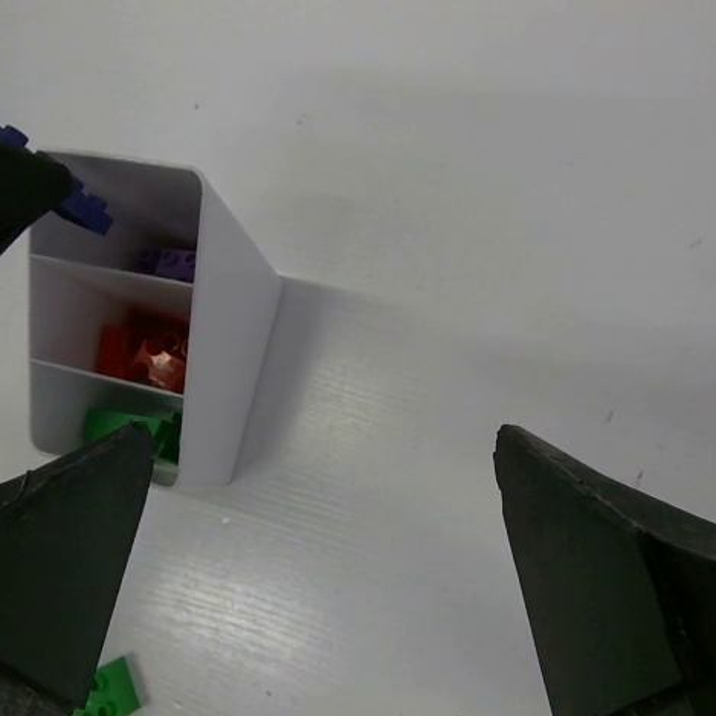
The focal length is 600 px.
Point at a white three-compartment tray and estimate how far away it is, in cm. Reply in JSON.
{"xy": [87, 289], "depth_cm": 34.2}
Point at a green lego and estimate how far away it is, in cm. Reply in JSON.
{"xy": [113, 701], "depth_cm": 34.2}
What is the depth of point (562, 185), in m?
0.369
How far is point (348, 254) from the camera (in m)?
0.388
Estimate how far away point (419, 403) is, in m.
0.360
